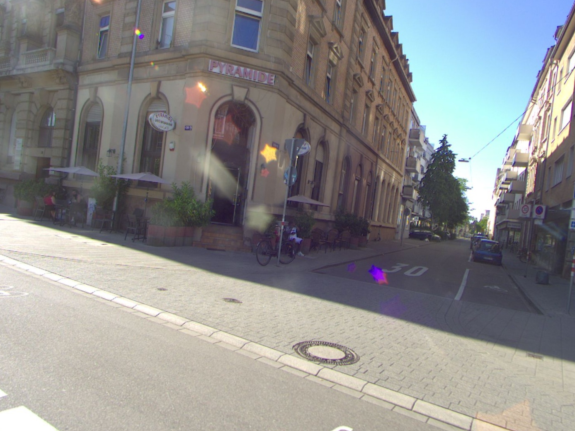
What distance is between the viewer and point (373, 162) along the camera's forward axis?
92.9 ft

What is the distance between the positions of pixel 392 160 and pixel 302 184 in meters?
18.8

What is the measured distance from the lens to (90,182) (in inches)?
694

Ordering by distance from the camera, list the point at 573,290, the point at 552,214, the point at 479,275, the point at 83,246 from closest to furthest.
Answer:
the point at 83,246 → the point at 573,290 → the point at 479,275 → the point at 552,214

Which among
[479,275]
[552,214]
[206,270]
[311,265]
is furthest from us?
[552,214]

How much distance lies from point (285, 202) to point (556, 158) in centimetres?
1928

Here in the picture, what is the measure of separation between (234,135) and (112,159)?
16.2 feet

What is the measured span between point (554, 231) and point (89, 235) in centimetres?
2366

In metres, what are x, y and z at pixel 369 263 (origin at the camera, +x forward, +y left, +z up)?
(17.11, -3.48, -1.96)

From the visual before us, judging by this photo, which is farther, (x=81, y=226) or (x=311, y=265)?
(x=81, y=226)

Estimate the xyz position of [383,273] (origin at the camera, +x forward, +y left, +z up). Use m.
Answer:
(13.90, -3.31, -1.94)

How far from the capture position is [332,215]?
21.3m

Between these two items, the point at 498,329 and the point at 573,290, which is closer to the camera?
the point at 498,329

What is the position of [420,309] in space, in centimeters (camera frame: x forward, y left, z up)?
(831, -277, -188)

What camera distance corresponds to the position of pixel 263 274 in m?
10.6

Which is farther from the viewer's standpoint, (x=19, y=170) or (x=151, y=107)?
(x=19, y=170)

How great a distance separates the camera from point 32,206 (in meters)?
17.3

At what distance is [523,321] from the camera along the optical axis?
8280 millimetres

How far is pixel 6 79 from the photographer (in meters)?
21.5

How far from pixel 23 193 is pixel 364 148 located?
18240 millimetres

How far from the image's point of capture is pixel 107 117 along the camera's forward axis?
17.1 m

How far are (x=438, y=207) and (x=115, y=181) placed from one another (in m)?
52.2

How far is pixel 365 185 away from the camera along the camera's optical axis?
2717 centimetres
